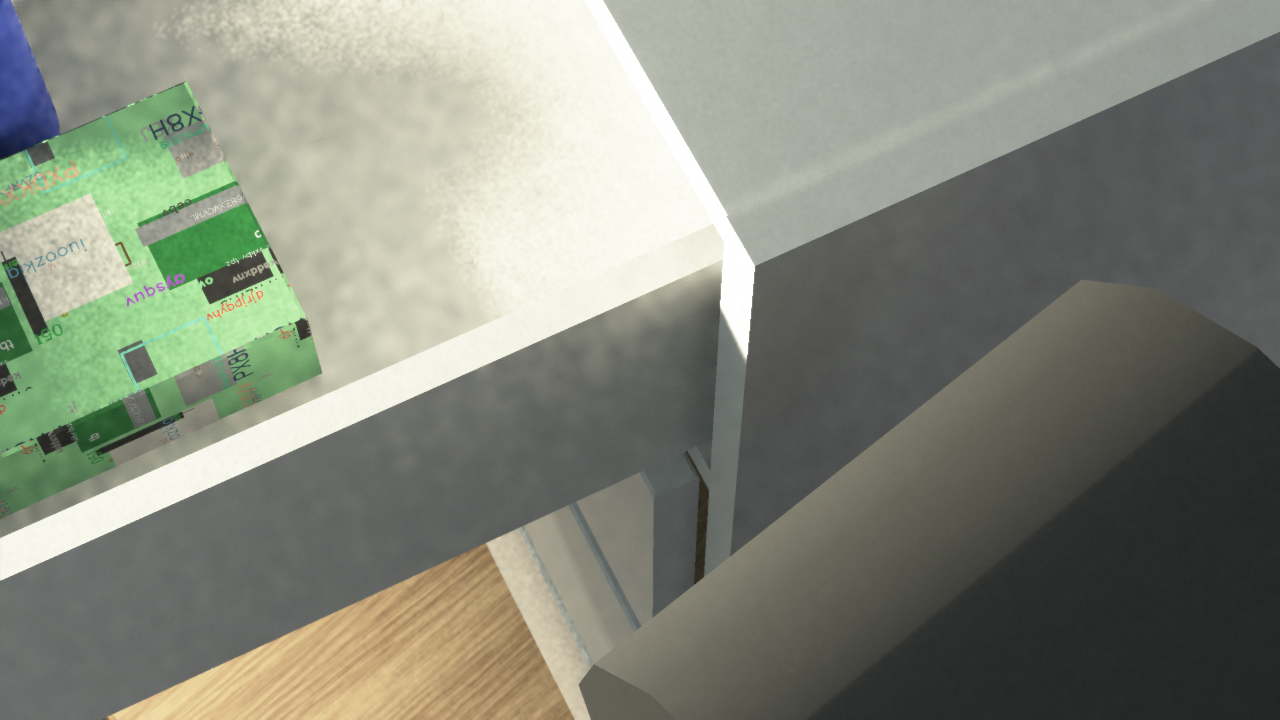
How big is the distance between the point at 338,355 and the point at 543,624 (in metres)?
0.330

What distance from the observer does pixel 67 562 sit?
0.483 metres

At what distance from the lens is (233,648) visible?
1.833 ft

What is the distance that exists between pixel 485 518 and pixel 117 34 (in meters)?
0.164

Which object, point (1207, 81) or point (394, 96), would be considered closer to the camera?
point (1207, 81)

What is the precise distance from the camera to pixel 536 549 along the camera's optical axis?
83.6 centimetres

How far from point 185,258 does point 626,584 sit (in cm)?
17.5

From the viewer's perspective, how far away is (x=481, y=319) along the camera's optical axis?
23.47 inches

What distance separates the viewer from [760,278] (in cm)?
47.2

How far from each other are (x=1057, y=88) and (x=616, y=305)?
0.311ft

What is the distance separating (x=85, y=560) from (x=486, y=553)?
501mm

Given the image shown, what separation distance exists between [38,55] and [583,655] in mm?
302

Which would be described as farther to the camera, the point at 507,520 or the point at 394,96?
the point at 394,96

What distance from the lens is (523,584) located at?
912 millimetres

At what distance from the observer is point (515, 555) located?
89.8cm

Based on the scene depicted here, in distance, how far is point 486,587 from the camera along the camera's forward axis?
97.8 centimetres

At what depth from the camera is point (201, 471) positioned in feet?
1.595

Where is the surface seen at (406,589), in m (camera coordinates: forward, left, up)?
(0.978, 0.090, -0.088)

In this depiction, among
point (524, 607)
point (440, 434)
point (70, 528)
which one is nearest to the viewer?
point (70, 528)

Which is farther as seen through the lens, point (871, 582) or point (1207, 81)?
point (1207, 81)

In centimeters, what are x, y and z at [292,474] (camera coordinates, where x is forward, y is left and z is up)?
(49.7, 6.8, -2.2)

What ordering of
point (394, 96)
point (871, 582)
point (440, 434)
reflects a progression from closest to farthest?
point (871, 582) → point (440, 434) → point (394, 96)

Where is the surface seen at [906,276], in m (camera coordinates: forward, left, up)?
(0.504, -0.053, 0.016)
